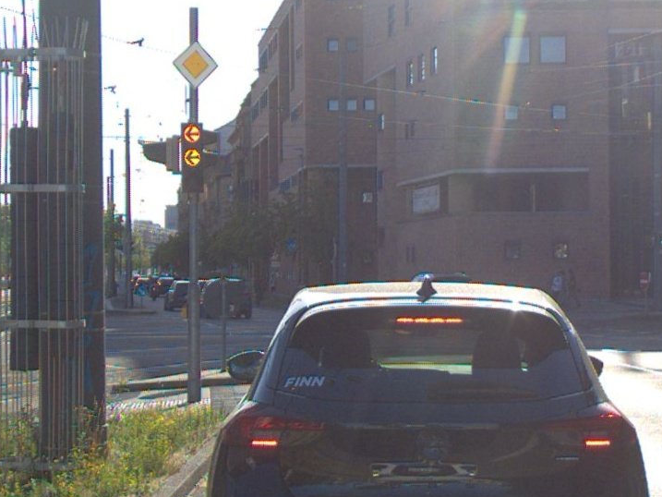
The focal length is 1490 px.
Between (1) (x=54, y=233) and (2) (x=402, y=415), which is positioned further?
(1) (x=54, y=233)

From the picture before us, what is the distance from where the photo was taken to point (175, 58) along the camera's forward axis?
1794 cm

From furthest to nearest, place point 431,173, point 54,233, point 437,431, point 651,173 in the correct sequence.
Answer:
1. point 431,173
2. point 651,173
3. point 54,233
4. point 437,431

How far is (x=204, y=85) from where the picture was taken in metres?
18.4

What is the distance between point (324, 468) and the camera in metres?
5.28

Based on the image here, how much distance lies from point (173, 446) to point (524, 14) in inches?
2554

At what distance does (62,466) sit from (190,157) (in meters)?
8.12

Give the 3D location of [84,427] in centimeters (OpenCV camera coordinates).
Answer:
(-169, 118, 1046)

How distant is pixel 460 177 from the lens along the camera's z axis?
249ft

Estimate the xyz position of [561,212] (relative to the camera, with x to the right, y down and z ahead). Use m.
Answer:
(11.56, -1.74, 74.00)

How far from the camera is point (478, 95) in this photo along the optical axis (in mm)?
74534

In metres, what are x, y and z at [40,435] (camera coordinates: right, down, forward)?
(-2.40, 1.48, 12.57)

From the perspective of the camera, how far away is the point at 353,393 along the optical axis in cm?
548

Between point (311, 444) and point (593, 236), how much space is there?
6968cm

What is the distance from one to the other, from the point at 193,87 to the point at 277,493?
13363mm

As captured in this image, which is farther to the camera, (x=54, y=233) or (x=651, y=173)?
(x=651, y=173)

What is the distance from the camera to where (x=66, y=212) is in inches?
414

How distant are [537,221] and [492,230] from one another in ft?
7.60

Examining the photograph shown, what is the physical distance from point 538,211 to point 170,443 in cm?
6415

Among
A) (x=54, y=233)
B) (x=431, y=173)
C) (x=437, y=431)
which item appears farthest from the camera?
(x=431, y=173)

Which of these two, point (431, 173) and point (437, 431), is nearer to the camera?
point (437, 431)

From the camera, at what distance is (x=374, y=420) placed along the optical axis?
202 inches

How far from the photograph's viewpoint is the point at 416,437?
16.9ft
